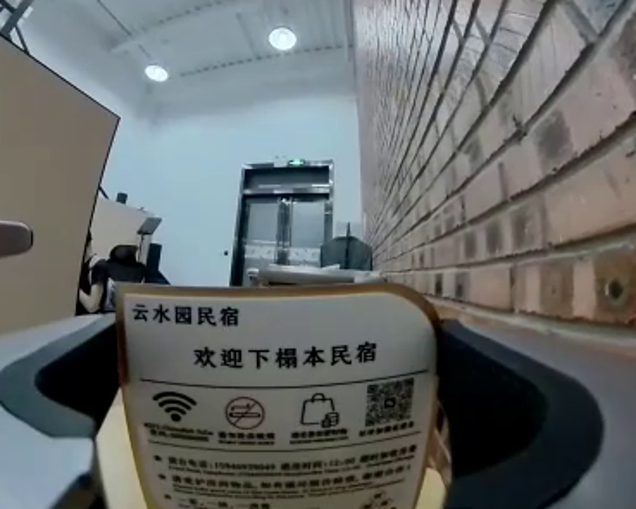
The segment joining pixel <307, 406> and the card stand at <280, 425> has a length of 0.012 m.
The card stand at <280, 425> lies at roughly 0.086 m from the camera.
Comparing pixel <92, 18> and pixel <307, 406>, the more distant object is pixel <92, 18>.
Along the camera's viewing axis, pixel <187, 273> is 4.572 m out.
